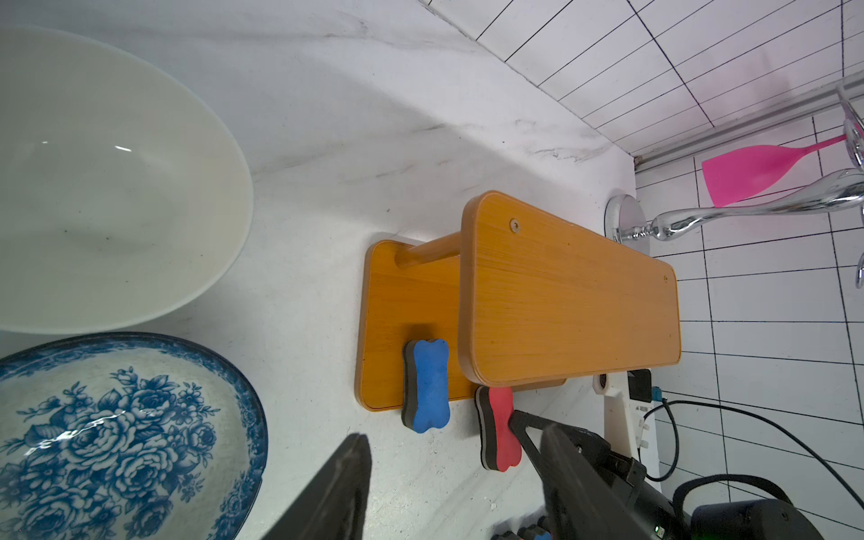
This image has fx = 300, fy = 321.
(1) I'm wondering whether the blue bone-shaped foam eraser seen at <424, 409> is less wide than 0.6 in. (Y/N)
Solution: N
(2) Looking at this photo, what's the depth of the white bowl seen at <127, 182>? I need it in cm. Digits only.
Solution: 17.7
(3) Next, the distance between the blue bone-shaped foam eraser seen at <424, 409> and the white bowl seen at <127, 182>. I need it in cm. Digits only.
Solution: 24.1
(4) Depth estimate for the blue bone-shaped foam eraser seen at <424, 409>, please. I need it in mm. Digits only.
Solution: 251
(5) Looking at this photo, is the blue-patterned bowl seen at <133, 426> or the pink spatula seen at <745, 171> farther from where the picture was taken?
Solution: pink spatula
